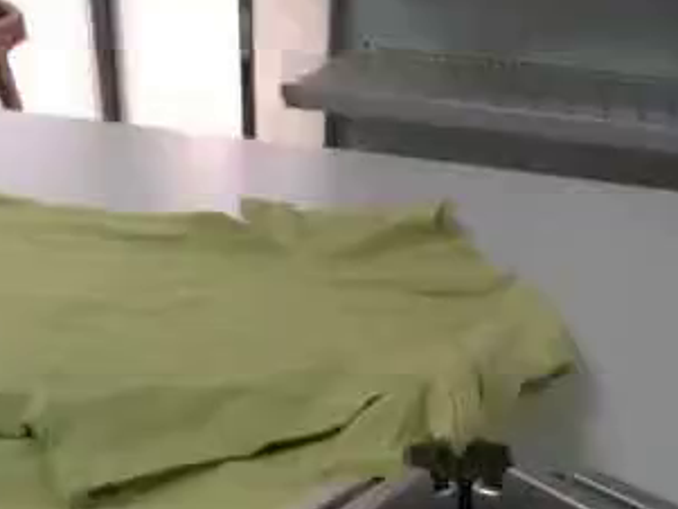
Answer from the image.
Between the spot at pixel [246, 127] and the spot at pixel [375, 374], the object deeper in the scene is the spot at pixel [246, 127].
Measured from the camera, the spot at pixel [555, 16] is 1.46 meters away.
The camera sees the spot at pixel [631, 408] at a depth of 0.33 meters.
